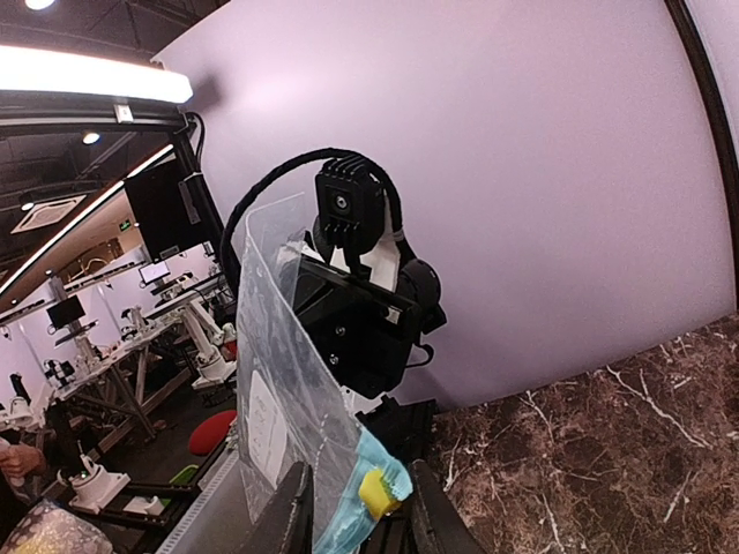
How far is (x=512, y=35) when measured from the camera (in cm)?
55.6

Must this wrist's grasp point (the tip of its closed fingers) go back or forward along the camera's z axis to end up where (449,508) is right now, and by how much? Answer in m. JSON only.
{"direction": "back", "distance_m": 0.024}

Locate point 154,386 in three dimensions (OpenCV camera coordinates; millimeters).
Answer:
(-2077, 1097, 3559)

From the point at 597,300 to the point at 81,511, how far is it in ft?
4.14

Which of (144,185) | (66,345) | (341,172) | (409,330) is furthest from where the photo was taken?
(66,345)

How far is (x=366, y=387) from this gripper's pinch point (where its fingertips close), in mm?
165

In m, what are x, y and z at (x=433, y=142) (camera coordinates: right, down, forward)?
(0.128, -0.231, 0.642)

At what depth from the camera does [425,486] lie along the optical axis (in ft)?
0.26

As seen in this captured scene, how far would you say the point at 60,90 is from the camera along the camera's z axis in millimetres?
383

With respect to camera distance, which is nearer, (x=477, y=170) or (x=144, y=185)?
(x=477, y=170)

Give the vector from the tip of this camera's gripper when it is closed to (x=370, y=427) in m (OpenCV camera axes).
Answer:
(0.016, 0.162, 0.446)

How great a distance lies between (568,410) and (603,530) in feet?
0.84

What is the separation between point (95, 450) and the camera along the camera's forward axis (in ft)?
7.50

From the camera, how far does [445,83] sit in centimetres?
60.8

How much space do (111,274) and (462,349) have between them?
403.6 cm

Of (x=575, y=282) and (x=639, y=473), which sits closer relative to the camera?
(x=639, y=473)

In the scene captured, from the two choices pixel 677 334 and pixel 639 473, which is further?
pixel 677 334

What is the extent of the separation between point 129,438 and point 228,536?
3.21 metres

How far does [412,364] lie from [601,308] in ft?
1.25

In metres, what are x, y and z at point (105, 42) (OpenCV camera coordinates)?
(-2.026, -1.890, 2.331)

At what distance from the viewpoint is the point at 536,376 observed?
713 millimetres

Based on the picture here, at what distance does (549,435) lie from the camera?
542mm

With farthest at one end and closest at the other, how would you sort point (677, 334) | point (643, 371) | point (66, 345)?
point (66, 345) > point (677, 334) > point (643, 371)

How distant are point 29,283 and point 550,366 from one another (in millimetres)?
4852

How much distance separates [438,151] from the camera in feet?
2.12

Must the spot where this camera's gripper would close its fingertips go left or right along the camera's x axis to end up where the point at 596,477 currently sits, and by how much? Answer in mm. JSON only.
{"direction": "right", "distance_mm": 318}

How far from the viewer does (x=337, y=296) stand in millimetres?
241
